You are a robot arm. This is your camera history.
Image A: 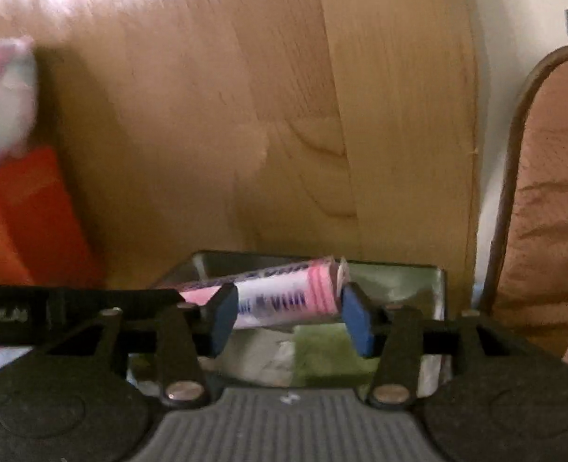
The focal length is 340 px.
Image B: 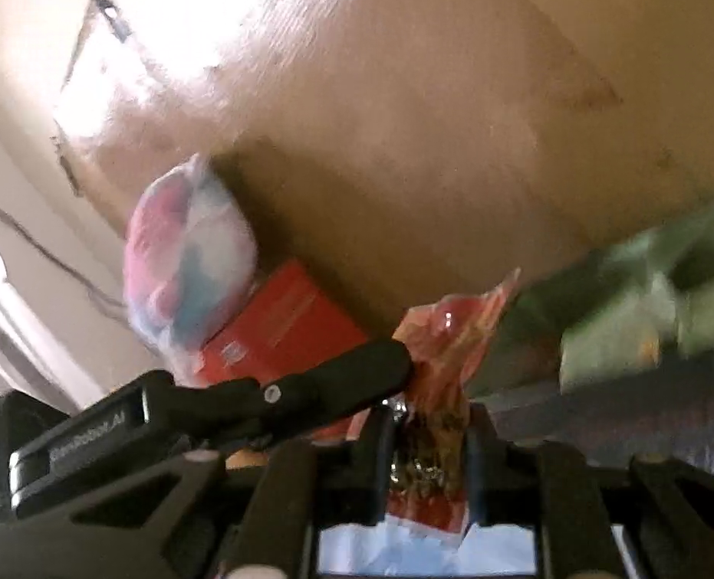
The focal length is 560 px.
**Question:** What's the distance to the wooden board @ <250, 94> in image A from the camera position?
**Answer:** 0.24 metres

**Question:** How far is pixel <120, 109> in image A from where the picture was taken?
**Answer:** 0.30 metres

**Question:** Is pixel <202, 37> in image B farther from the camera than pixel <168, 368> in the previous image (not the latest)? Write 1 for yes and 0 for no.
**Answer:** 1

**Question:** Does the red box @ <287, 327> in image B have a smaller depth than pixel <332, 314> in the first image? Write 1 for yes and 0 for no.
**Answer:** 0

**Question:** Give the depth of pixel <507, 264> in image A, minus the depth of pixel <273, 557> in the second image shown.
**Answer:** 0.16 metres

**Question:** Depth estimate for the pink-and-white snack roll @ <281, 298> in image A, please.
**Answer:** 0.14 metres

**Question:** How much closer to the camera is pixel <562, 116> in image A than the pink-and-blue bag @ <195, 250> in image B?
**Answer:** 0.29 metres

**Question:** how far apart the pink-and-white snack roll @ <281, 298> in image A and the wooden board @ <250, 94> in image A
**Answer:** 0.16 metres

